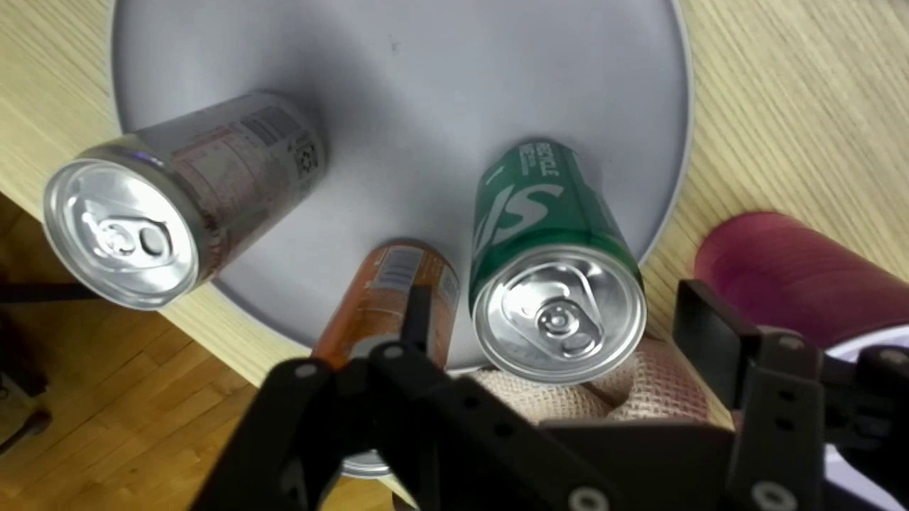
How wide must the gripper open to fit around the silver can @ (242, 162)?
0.05m.
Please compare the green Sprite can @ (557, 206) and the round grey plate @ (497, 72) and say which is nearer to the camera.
The green Sprite can.
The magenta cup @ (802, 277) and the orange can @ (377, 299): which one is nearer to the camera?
The magenta cup.
